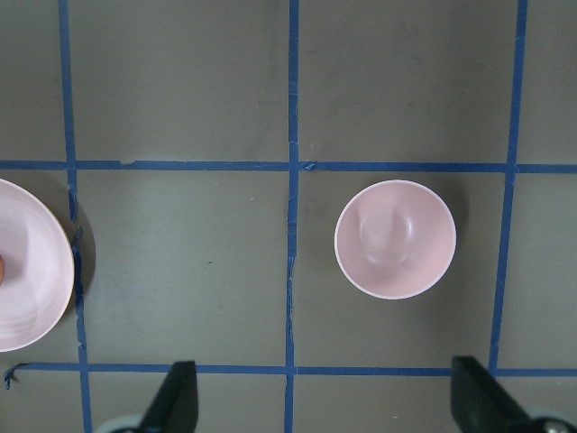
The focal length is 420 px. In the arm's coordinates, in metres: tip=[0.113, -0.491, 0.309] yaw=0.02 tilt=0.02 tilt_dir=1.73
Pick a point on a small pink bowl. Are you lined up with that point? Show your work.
Small pink bowl: at (395, 234)
Where the gripper would land: (304, 247)
Gap right in the image ≈ 0.098 m
Gap up in the image ≈ 0.014 m
Image right, in the arm's axes = (cos(yaw), sin(yaw)) = (cos(0.02), sin(0.02)) = (1.000, 0.020)
Image up, in the arm's axes = (-sin(yaw), cos(yaw)) = (-0.020, 1.000)
Move = gap right × image right + gap up × image up = 0.098 × (1.000, 0.020) + 0.014 × (-0.020, 1.000) = (0.098, 0.016) m
Target = tip + move = (0.113, -0.491) + (0.098, 0.016) = (0.211, -0.475) m
Distance to move = √(0.098² + 0.016²) = 0.099 m
Lined up (within 0.02 m)? 0.099 ≥ 0.02, so no
